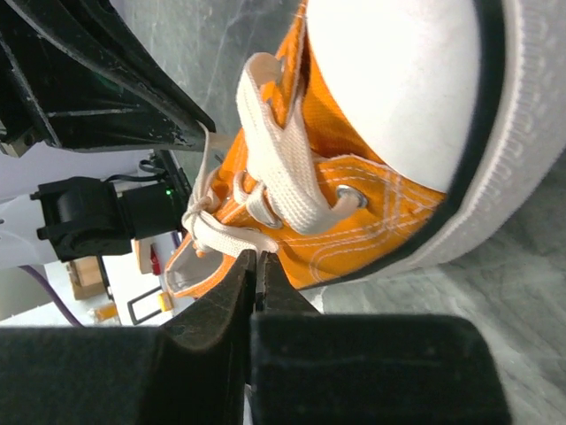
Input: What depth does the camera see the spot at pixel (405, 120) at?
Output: 8.1 cm
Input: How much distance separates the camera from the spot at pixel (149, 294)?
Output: 271.4 cm
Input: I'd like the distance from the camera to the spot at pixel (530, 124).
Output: 7.0 cm
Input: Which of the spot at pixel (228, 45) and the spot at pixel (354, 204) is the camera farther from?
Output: the spot at pixel (228, 45)
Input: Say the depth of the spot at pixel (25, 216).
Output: 38.4 cm
